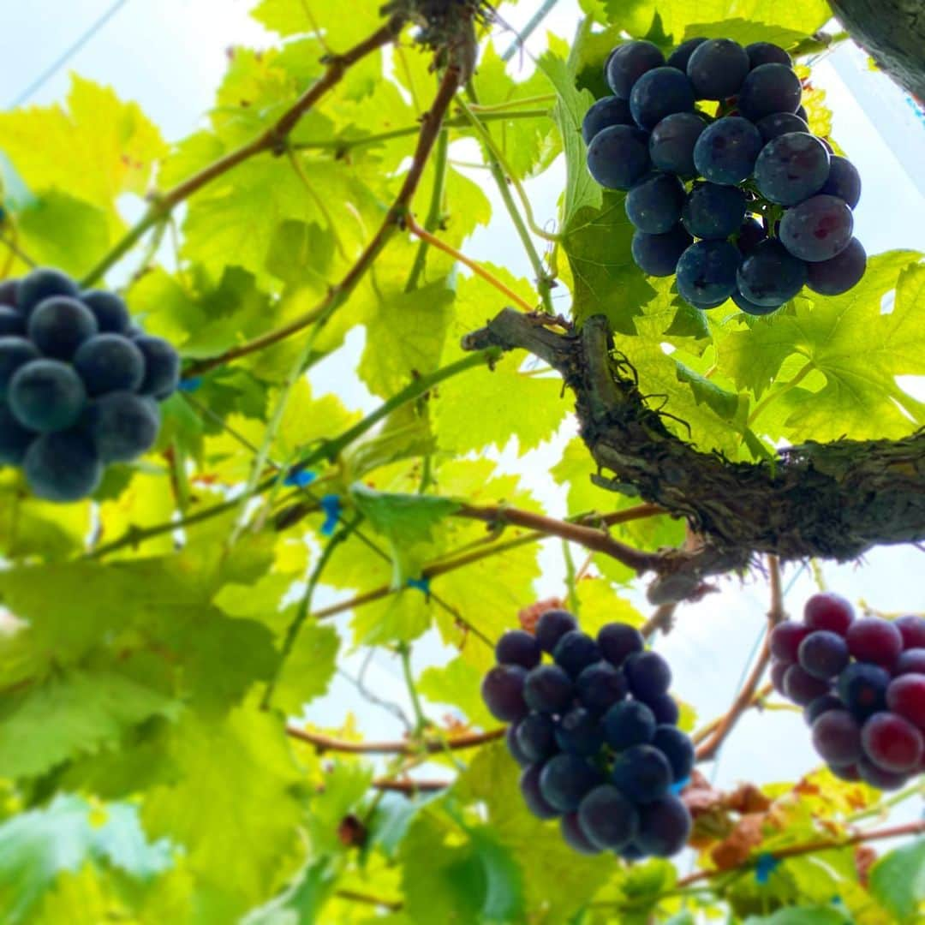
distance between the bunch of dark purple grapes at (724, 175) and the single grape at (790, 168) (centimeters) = 2.4
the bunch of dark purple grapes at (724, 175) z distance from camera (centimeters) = 45.8
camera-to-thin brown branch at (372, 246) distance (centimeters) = 60.2
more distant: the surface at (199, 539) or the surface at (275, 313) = surface at (275, 313)
